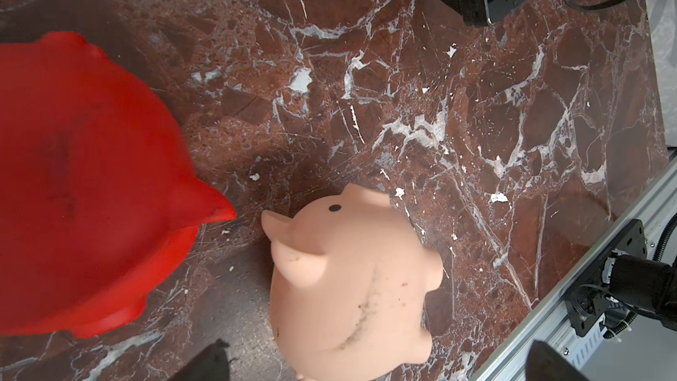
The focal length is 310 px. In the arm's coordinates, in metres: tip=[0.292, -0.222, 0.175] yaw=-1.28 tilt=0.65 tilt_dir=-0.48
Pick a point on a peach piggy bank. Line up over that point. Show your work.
Peach piggy bank: at (352, 301)
Where the gripper would land: (307, 283)
Gap right in the image ≈ 0.021 m
Gap up in the image ≈ -0.009 m
Image right, in the arm's axes = (cos(yaw), sin(yaw)) = (cos(-1.28), sin(-1.28)) = (0.287, -0.958)
Image up, in the arm's axes = (-sin(yaw), cos(yaw)) = (0.958, 0.287)
Move = gap right × image right + gap up × image up = 0.021 × (0.287, -0.958) + (-0.009) × (0.958, 0.287) = (-0.003, -0.023) m
New position = tip + move = (0.292, -0.222) + (-0.003, -0.023) = (0.289, -0.245) m
Length of the move = √((-0.003)² + (-0.023)²) = 0.023 m
Lined up to begin with (within 0.02 m)? 0.023 ≥ 0.02, so no
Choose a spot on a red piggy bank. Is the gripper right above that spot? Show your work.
Red piggy bank: at (46, 196)
Where the gripper would land: (307, 283)
Gap right in the image ≈ -0.097 m
Gap up in the image ≈ 0.047 m
Image right, in the arm's axes = (cos(yaw), sin(yaw)) = (cos(-1.28), sin(-1.28)) = (0.287, -0.958)
Image up, in the arm's axes = (-sin(yaw), cos(yaw)) = (0.958, 0.287)
Move = gap right × image right + gap up × image up = -0.097 × (0.287, -0.958) + 0.047 × (0.958, 0.287) = (0.017, 0.106) m
New position = tip + move = (0.292, -0.222) + (0.017, 0.106) = (0.309, -0.116) m
Length of the move = √(0.017² + 0.106²) = 0.107 m
Lined up (within 0.02 m)? 0.107 ≥ 0.02, so no
